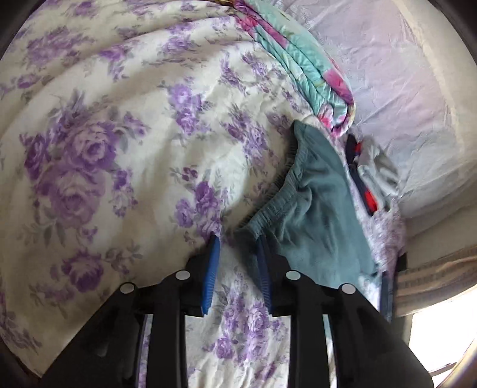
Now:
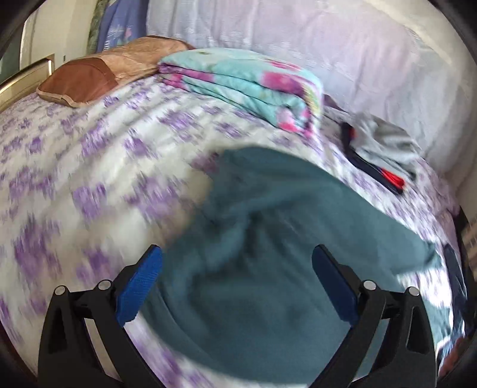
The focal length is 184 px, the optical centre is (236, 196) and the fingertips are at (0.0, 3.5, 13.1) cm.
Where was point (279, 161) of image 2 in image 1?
[328, 151]
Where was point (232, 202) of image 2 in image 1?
[309, 174]
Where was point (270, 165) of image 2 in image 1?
[325, 153]
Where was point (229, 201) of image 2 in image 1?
[307, 172]
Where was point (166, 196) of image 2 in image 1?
[259, 142]
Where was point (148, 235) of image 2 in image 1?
[247, 179]
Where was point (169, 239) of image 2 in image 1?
[265, 188]
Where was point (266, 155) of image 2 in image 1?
[322, 142]
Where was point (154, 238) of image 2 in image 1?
[250, 183]
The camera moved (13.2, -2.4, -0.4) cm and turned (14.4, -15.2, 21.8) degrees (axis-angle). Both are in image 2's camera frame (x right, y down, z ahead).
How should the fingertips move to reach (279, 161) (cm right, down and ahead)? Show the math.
Same point in image 1: (328, 151)
Lens distortion: too large to triangulate
Depth ≈ 24.6 cm
Right of the camera ≈ 5.9 cm
Down from the camera ≈ -4.7 cm
From the fingertips = (right, down, depth) − fingertips = (5.9, -4.7, 24.6) − (0.0, 3.5, 13.1) = (5.9, -8.2, 11.5) cm
Between the fingers? no
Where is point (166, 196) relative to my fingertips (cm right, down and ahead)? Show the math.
Same point in image 1: (259, 142)
Lens distortion: small
With the camera's turn undone = (259, 142) rotated by (-14.4, 15.2, -21.8) degrees = (294, 173)
Parallax in x = 294 − 166 = 128 px
Pixels from centre = 294 − 236 = 58 px
Depth = (focal length × move right − pixels from centre × move ahead) / parallax = (184 × 13.2 − 58 × (-0.4)) / 128 = (2428.8 − (-23.2)) / 128 = 2452 / 128 = 19.2 cm
Right of the camera ≈ -7.7 cm
Down from the camera ≈ 0.1 cm
From the fingertips = (right, down, depth) − fingertips = (-7.7, 0.1, 19.2) − (0.0, 3.5, 13.1) = (-7.7, -3.4, 6.1) cm
Between the fingers? no
